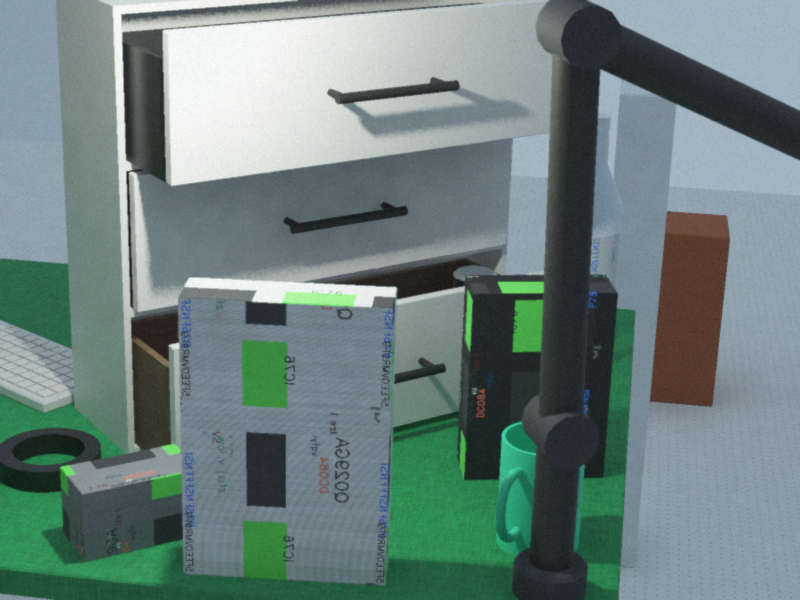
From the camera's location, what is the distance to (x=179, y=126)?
151.5cm

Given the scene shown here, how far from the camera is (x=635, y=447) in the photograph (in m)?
3.287

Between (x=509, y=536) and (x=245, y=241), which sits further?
(x=245, y=241)

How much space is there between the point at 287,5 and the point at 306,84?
282mm

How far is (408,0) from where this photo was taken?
192.0 cm

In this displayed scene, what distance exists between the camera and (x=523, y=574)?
1.437 m

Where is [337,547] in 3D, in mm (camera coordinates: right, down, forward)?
(-58, 231, 1461)

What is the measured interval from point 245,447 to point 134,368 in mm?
306

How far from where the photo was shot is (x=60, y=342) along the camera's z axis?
6.639ft

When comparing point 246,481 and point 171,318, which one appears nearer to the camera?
point 246,481

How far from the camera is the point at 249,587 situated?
4.800 ft

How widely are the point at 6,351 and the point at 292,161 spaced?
1.814 ft

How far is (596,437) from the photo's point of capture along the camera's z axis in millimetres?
1389

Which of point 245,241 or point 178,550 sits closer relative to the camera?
point 178,550

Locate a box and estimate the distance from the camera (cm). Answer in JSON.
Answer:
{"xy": [123, 502], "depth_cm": 149.8}

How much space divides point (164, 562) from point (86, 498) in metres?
0.098

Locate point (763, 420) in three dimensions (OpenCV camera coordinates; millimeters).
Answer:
(960, 318, 4141)

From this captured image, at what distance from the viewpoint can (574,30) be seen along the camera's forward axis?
125.2cm
